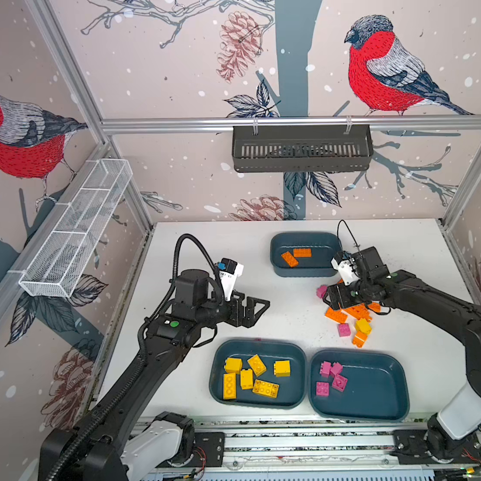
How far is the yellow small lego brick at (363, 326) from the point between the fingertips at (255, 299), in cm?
35.6
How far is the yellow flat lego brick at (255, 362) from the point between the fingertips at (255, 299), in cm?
20.4
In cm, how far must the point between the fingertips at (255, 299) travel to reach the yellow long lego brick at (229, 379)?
24.4
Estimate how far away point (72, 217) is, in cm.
80.6
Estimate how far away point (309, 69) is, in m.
0.887
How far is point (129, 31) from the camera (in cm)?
80.6
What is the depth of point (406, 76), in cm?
89.7
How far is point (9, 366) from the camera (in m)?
0.657
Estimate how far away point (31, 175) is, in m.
0.727
